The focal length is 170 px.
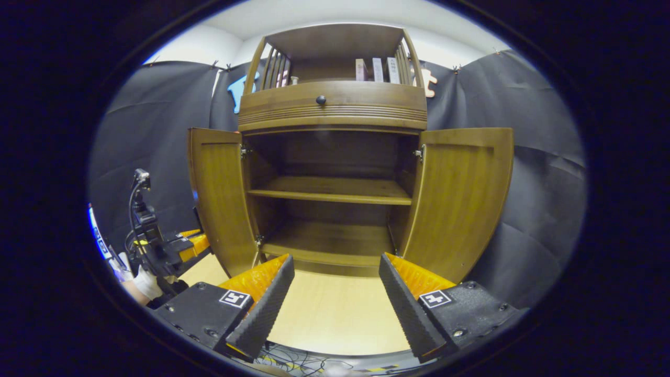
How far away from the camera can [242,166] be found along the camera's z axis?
48.0 centimetres

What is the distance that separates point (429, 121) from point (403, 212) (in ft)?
2.488

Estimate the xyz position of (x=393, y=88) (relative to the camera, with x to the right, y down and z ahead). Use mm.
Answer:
(155, -321, 352)

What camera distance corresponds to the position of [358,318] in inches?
14.92

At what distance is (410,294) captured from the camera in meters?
0.076

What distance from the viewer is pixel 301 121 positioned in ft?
1.344

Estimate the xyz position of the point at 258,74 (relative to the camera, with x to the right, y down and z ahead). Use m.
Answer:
(-0.327, -0.562, 0.475)

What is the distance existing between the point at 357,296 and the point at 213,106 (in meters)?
1.599

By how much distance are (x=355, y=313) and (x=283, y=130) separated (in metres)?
0.670

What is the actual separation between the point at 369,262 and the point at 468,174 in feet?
1.679

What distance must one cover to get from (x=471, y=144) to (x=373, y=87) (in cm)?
30.8

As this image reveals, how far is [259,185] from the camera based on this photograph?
2.021ft

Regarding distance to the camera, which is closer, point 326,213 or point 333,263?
point 333,263

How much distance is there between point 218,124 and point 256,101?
85.8 centimetres

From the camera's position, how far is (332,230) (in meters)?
0.819

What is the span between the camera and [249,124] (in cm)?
43.1

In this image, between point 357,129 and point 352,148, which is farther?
point 352,148

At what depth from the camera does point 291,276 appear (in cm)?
13.5

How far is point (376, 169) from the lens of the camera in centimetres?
79.6

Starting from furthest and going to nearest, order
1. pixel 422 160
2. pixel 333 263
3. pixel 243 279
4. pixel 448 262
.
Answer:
pixel 333 263, pixel 422 160, pixel 448 262, pixel 243 279

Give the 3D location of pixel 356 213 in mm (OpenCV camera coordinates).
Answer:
(110, 127, 889)

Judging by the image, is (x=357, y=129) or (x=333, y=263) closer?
(x=357, y=129)

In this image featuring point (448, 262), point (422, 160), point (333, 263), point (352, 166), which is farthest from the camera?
point (352, 166)
